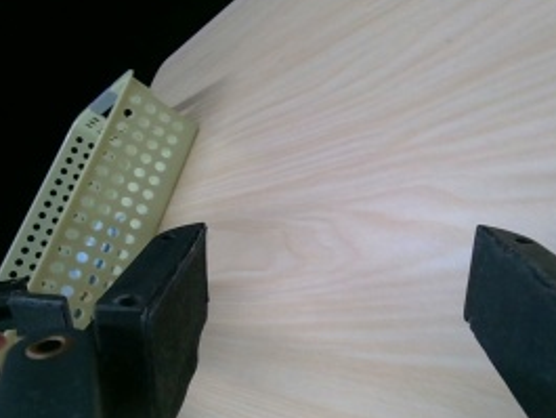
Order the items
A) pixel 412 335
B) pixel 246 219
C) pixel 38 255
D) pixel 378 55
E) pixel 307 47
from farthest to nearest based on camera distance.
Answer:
1. pixel 38 255
2. pixel 307 47
3. pixel 246 219
4. pixel 378 55
5. pixel 412 335

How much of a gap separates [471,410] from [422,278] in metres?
0.053

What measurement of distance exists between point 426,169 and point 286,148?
0.128 meters

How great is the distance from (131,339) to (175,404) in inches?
0.70

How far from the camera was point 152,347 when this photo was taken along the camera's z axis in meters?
0.068

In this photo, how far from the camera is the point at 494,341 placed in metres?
0.087

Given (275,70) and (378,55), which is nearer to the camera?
(378,55)

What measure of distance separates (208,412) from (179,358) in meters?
0.196

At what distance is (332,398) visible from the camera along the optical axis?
192 mm

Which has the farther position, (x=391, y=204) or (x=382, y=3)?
(x=382, y=3)

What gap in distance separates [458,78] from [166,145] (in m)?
0.300

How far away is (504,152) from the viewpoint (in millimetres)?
179

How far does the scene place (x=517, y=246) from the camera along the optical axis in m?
0.084

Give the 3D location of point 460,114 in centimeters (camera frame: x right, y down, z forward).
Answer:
(8.3, -4.3, 20.5)

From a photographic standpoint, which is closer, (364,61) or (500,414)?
(500,414)

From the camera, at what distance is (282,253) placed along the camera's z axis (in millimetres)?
266

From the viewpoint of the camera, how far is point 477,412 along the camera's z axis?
144 mm

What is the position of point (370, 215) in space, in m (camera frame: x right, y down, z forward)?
(0.045, 0.003, 0.223)

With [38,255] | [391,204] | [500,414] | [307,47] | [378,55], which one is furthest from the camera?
[38,255]

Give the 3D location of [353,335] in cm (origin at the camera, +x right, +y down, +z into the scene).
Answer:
(3.3, 5.5, 19.9)

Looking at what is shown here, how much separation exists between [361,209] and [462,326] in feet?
0.275

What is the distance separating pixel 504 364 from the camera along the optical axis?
83mm

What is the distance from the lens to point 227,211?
0.342 m
